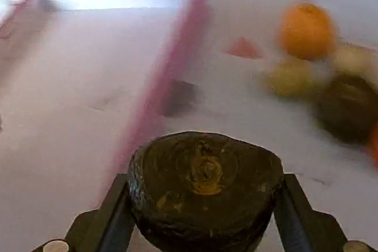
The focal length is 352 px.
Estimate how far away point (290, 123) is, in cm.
20.4
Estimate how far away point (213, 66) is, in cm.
24.3
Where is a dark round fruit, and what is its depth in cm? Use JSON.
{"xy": [204, 198], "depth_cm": 9.9}
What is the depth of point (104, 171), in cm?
19.7
